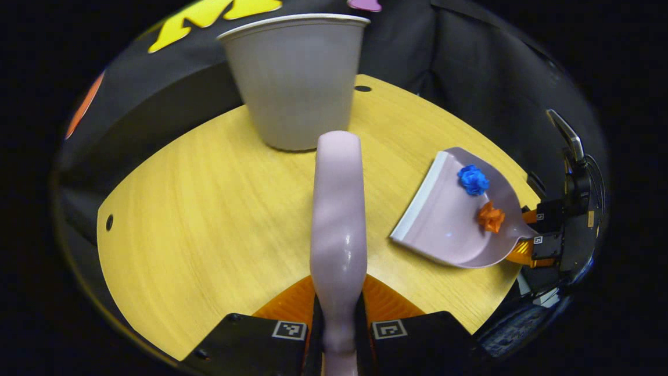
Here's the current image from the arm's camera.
the lilac broom at pixel [338, 229] / point [311, 297] distance (cm)	5.2
the lilac broom at pixel [338, 229] z distance from camera (cm)	10.1
point [455, 150] depth (from camera) (cm)	25.4
